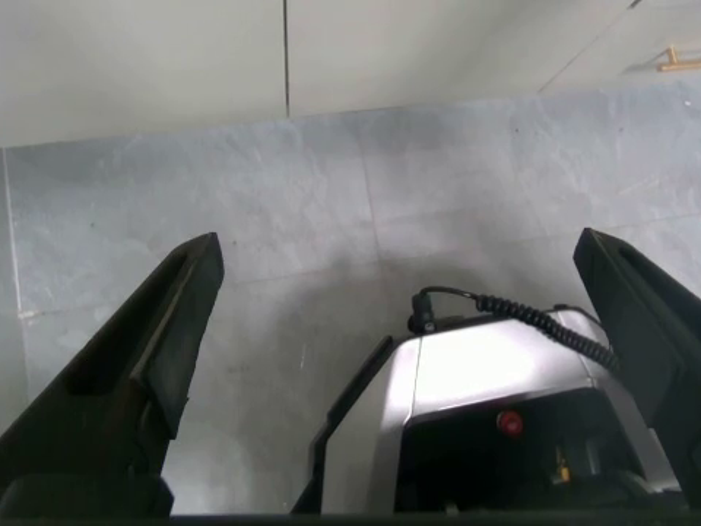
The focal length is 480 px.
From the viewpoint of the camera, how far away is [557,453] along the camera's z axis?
0.542 m

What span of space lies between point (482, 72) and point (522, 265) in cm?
33.5

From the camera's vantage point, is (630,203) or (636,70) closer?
(636,70)

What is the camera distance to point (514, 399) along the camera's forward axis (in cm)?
54.6

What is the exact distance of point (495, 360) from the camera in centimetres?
54.9

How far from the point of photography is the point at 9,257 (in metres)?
0.713

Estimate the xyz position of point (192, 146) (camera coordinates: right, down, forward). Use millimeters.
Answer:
(-259, -189, 787)

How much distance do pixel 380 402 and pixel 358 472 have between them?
0.079m

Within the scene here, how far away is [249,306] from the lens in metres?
0.764

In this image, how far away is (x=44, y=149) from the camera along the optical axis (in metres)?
0.752

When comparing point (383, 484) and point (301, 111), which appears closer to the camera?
point (383, 484)

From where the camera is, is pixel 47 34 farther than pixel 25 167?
No

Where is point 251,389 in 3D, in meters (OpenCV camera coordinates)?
(-0.154, 0.200, 0.747)

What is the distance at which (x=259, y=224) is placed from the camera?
0.786 meters

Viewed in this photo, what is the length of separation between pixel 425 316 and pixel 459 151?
384mm

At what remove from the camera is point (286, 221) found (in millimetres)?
792

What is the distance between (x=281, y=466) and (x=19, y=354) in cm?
42.0
